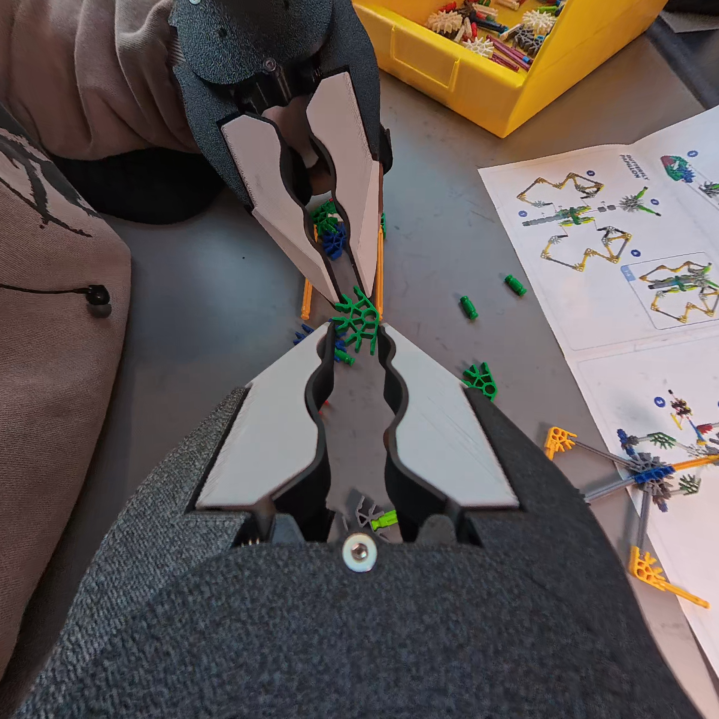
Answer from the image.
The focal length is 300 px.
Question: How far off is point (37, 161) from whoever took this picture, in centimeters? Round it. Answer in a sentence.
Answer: The distance between the lens and point (37, 161) is 19 cm.

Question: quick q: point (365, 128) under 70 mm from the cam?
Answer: no

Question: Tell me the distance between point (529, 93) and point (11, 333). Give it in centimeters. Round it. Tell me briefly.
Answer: Straight-line distance, point (529, 93) to point (11, 333): 39 cm.

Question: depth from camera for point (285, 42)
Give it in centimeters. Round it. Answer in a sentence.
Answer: The estimated depth of point (285, 42) from the camera is 14 cm.

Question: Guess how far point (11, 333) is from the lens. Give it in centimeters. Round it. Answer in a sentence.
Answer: The estimated depth of point (11, 333) from the camera is 15 cm.

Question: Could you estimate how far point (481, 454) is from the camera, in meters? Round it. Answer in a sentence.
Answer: Point (481, 454) sits 0.07 m from the camera.

